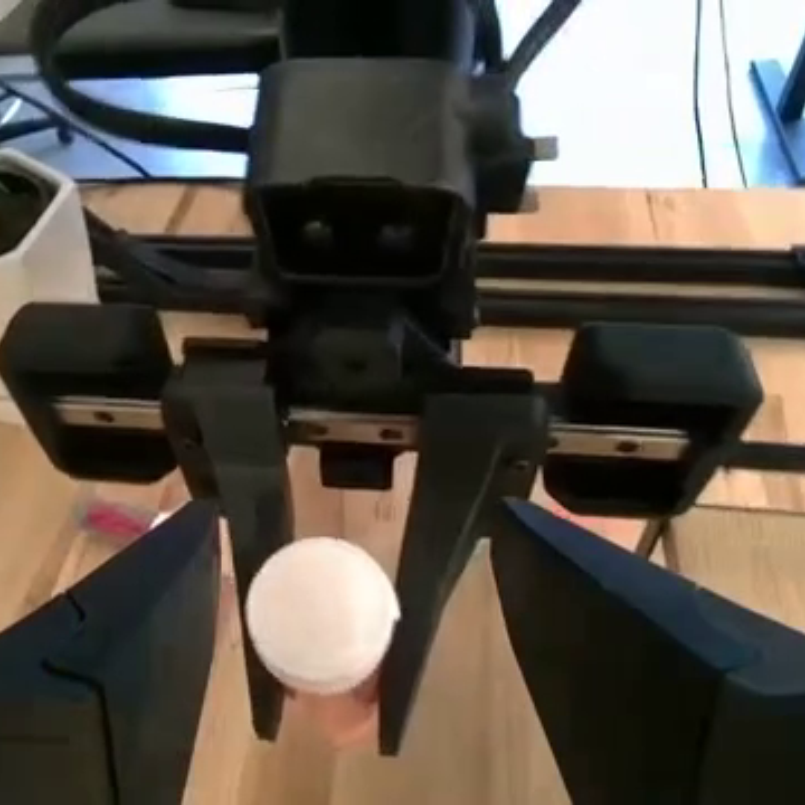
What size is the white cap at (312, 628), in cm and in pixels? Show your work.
Actual size ≈ 2.7 cm
Opposite edges: (286, 682), (354, 546)
Apparent size = √((354 - 286)² + (682 - 546)²) = 152 px
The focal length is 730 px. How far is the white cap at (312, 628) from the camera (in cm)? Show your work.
Distance = focal length × actual size / apparent size = 730 × 2.7 / 152 = 13.0 cm
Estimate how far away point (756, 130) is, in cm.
214.0
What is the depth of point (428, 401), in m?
0.179
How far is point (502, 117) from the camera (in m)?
0.165
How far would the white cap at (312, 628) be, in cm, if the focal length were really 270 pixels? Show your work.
Distance = focal length × actual size / apparent size = 270 × 2.7 / 152 = 4.8 cm
